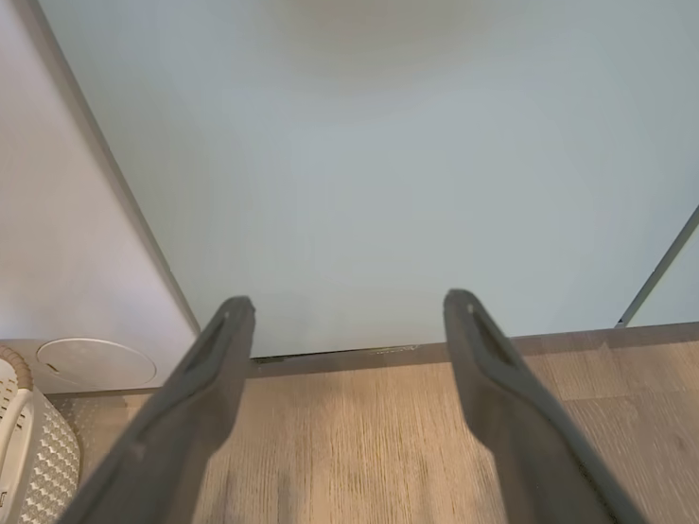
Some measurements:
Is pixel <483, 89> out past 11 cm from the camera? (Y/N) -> Y
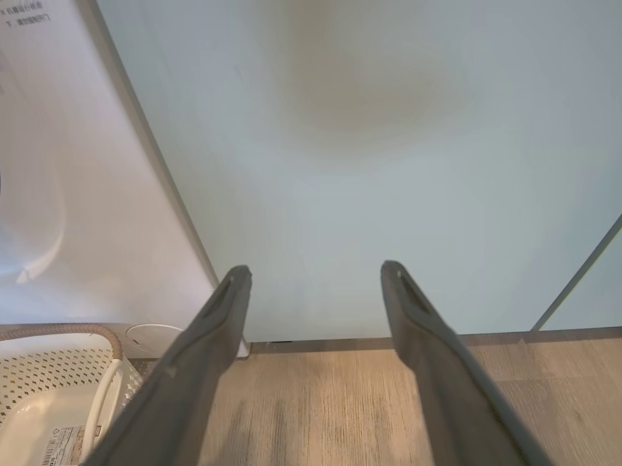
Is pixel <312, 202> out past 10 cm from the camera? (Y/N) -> Y
